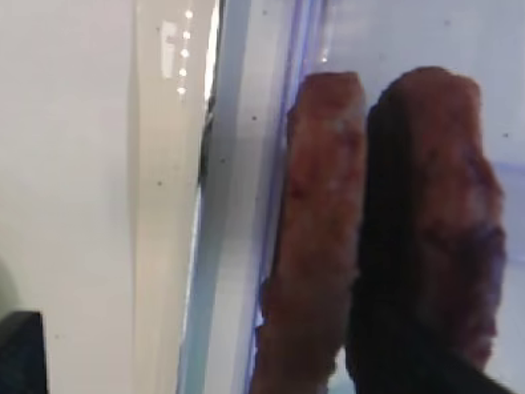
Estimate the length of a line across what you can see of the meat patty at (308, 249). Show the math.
Real size ≈ 1.6 cm
Edges: (277, 244), (357, 257)
Size in the image = √((357 − 277)² + (257 − 244)²) = 81 px
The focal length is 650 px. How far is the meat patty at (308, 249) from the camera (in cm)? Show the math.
Depth = focal length × real size / size in the image = 650 × 1.6 / 81 = 12.8 cm
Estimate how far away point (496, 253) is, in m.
0.119
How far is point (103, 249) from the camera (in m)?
0.222
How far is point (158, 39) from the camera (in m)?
0.200
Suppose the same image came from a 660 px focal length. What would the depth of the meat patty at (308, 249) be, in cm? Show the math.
Depth = focal length × real size / size in the image = 660 × 1.6 / 81 = 13.0 cm
